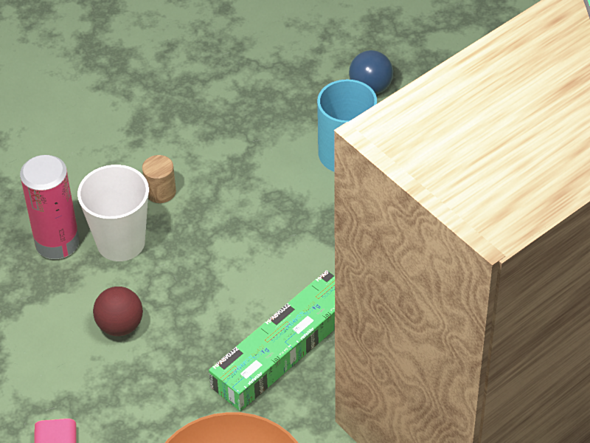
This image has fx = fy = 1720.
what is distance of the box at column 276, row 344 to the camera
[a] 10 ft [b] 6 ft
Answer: b
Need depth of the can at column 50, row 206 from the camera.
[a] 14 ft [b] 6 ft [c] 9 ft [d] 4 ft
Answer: b
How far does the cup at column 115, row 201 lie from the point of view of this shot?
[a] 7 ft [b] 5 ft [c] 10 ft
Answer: a
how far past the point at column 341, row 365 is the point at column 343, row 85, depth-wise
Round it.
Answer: 1 ft.
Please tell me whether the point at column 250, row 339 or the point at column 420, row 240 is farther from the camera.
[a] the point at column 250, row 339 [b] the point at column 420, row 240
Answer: a
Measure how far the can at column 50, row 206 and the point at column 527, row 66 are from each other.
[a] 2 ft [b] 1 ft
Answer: a
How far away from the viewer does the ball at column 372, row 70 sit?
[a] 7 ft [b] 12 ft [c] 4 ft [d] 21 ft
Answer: a
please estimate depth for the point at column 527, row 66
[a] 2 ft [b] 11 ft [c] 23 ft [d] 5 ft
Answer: d
